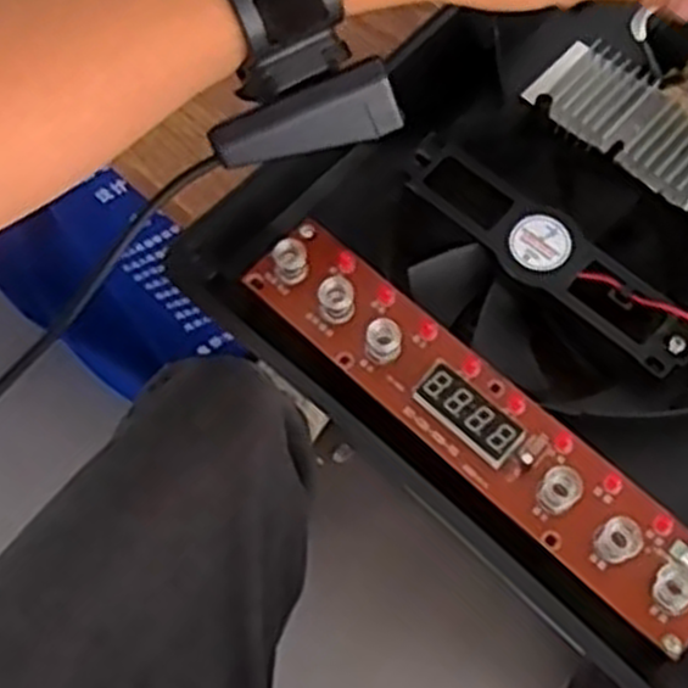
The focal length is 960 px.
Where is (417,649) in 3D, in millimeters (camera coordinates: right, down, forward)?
(79, 316, 1037)

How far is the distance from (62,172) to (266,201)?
110 millimetres

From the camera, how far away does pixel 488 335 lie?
15.32 inches

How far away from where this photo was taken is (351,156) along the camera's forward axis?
1.405ft

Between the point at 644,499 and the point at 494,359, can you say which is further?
the point at 494,359

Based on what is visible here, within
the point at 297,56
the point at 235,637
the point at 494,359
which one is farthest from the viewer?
the point at 235,637

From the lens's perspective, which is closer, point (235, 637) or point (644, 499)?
point (644, 499)

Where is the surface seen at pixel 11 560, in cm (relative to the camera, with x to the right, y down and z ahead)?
(-20.2, 13.0, 60.9)

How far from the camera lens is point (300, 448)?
784mm

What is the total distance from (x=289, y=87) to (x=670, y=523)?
0.206 meters

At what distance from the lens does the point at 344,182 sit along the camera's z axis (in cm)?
42.9

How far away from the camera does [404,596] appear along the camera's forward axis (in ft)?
3.479

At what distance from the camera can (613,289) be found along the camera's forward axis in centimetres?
38.4

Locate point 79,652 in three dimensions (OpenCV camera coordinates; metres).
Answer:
(-0.147, 0.170, 0.562)

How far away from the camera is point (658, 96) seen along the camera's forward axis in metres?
0.430

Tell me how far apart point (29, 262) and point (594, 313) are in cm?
80.9

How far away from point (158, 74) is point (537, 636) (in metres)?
0.833

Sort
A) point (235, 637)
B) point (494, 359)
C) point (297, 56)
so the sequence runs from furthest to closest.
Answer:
point (235, 637), point (494, 359), point (297, 56)

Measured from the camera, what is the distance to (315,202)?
427 mm

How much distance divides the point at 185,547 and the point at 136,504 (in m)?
0.041

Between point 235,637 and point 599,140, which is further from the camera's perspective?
point 235,637

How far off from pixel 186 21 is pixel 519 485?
0.198 meters

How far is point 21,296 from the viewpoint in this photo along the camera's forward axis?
107.5 centimetres
